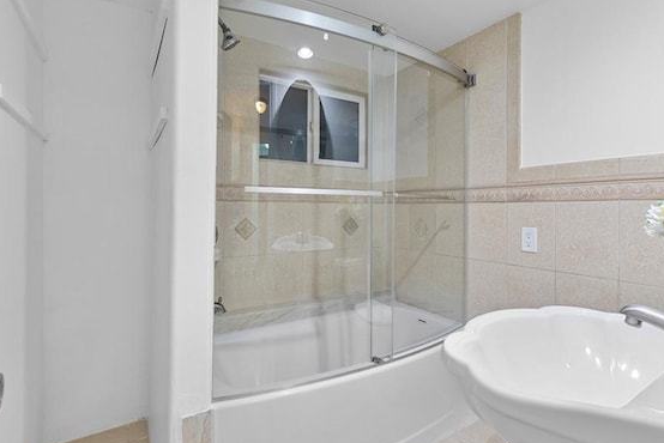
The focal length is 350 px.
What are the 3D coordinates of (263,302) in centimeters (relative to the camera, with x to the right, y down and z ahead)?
(-31, 37, 163)

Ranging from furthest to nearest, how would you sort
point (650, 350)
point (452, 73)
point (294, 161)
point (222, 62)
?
point (452, 73)
point (294, 161)
point (222, 62)
point (650, 350)

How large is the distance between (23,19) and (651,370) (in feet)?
7.51

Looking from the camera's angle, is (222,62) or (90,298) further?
(90,298)

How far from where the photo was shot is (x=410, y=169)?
1.92 m

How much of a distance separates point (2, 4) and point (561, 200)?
2129 mm

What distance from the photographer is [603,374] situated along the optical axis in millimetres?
1017

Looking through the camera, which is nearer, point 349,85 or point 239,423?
point 239,423

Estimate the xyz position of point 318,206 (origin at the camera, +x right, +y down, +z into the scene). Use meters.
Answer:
(-0.06, -0.08, 1.74)

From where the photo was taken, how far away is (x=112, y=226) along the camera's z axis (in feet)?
5.89

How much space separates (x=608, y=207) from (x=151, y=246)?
6.65 ft

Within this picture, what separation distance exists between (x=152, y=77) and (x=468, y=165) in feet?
5.60

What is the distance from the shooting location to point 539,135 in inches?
64.7

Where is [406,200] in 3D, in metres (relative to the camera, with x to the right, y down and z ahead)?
(0.42, -0.12, 1.93)

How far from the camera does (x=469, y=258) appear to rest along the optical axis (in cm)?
199

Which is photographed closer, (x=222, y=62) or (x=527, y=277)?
(x=222, y=62)

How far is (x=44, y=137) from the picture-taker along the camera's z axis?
5.22ft

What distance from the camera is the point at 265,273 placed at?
1.63 meters

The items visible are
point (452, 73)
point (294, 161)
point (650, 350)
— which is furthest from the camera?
point (452, 73)

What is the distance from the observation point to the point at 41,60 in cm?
160

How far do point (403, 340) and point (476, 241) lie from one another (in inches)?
27.2

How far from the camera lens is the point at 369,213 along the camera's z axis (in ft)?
5.87

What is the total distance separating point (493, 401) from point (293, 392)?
815mm
